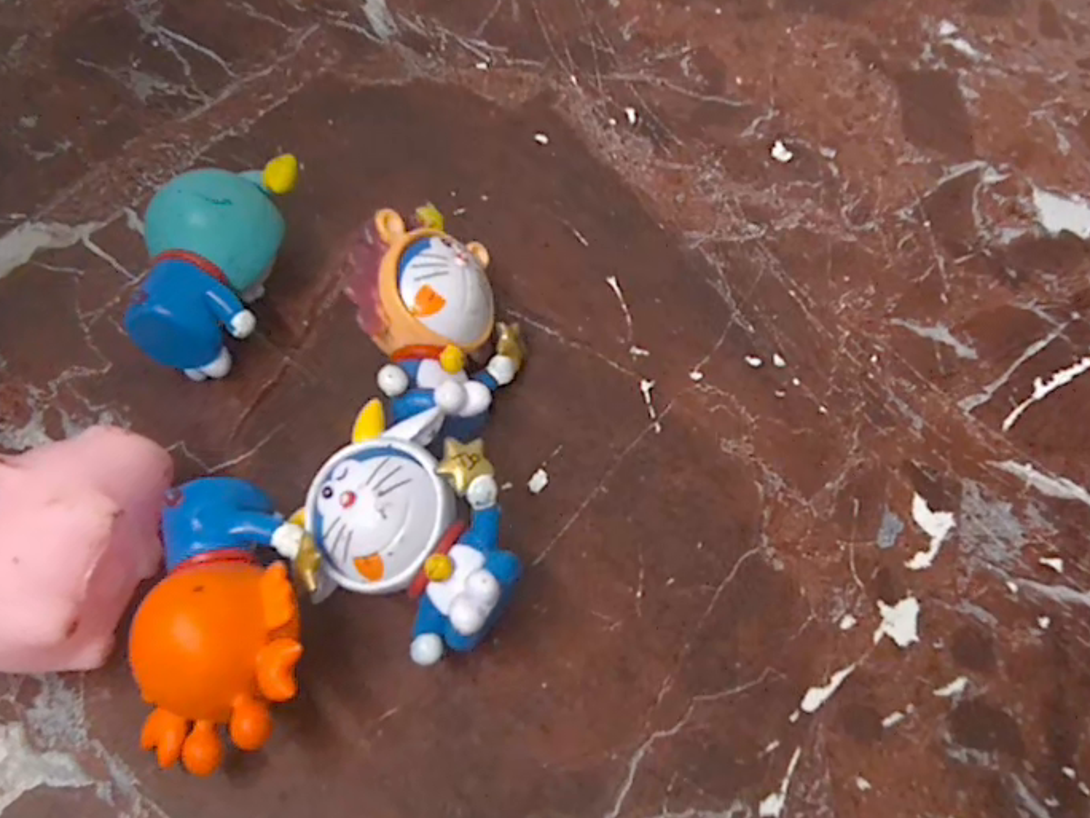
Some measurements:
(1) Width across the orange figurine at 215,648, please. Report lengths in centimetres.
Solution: Close to 2.9 cm.
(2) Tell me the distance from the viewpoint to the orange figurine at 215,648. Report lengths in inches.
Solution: Its depth is about 7.5 in.
